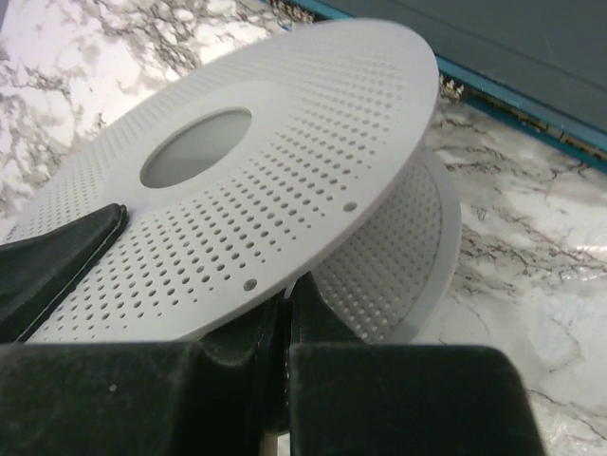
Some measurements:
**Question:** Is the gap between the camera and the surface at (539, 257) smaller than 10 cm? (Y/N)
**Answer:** N

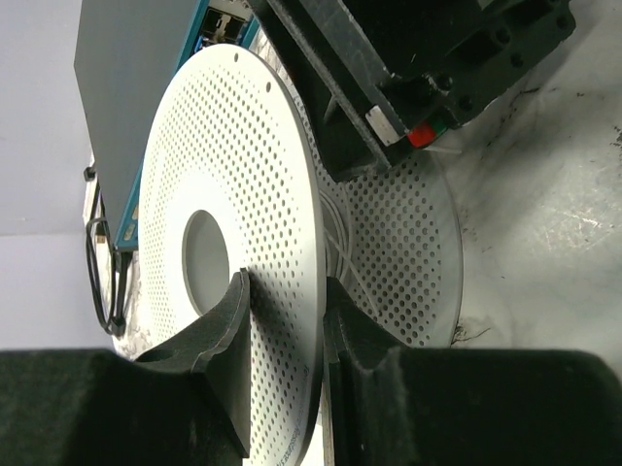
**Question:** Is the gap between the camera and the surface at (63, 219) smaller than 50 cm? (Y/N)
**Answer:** N

